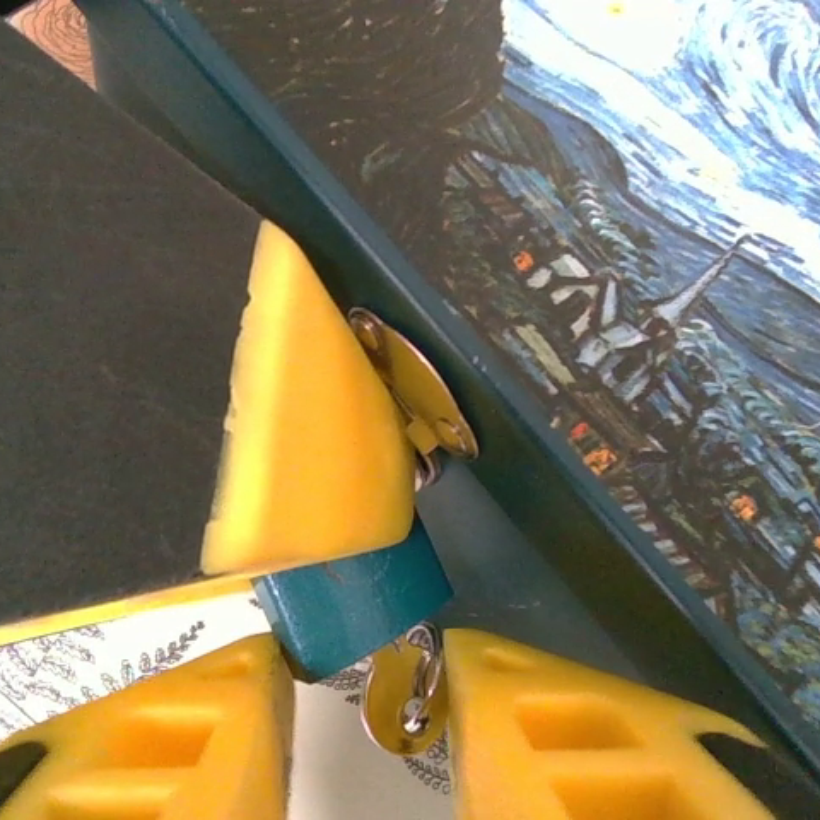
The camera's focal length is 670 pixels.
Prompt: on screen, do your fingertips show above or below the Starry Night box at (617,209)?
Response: below

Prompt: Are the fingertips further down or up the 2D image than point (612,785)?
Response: up

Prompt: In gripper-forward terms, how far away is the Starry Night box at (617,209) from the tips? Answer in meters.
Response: approx. 0.025 m

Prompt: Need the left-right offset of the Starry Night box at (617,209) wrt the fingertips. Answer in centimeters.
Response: 3.5 cm right

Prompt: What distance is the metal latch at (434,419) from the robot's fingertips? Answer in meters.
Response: approx. 0.037 m

